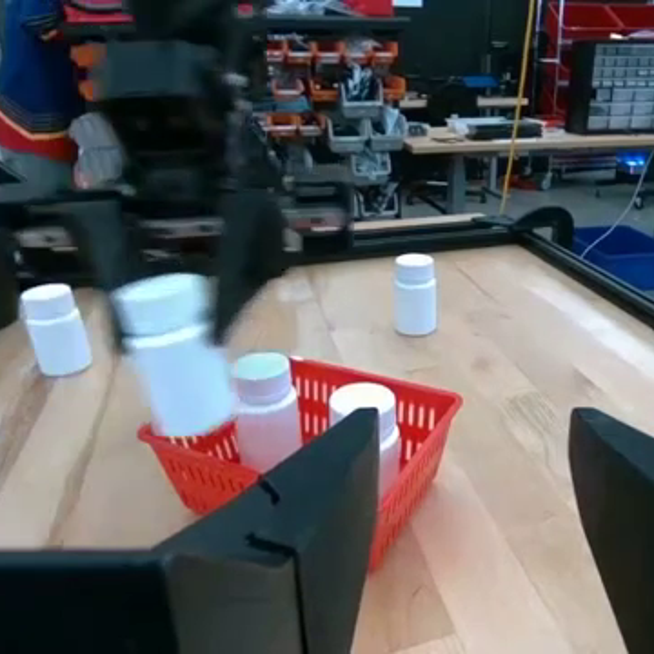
Operator: Ignoring how they appear in the image, which is smaller: the bottle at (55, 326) or the white cap at (160, 302)? Answer in JSON.
Robot: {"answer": "white cap"}
Operator: Would moving the bottle left or right bring it to the horizontal centre of the image? Answer in JSON.
Robot: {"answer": "right"}
Operator: The red basket at (208, 475) is the target. Does the bottle need to go farther from the camera or closer to it to reach it? Answer with one word. Answer in JSON.
Robot: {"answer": "closer"}
Operator: Which way must the bottle move to reach the white cap at (160, 302), left or right? Answer in JSON.
Robot: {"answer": "right"}
Operator: If the bottle were pushed to the white cap at (160, 302), would it move closer to the viewer or farther from the viewer? Answer in JSON.
Robot: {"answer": "closer"}
Operator: In the picture, would the red basket at (208, 475) be moved right or left to get to the bottle? Answer in JSON.
Robot: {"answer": "left"}
